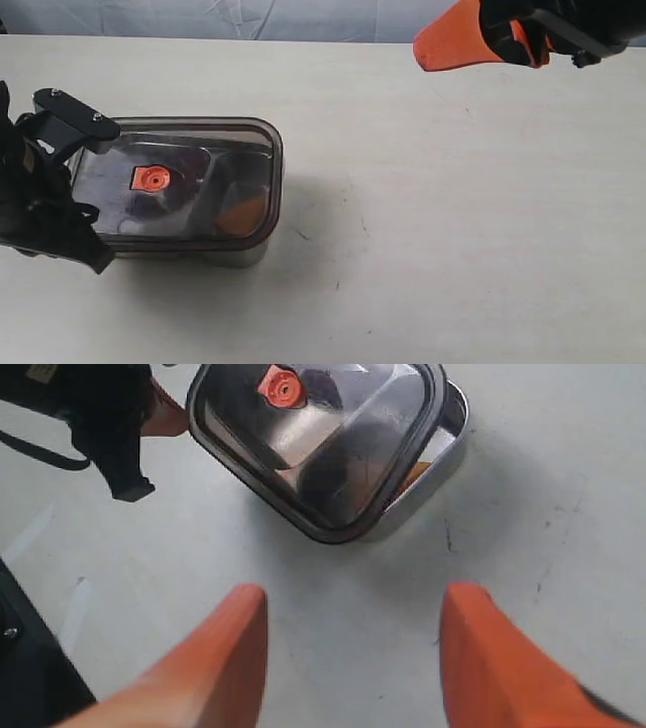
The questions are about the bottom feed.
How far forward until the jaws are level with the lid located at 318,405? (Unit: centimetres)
35.4
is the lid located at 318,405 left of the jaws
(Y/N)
Y.
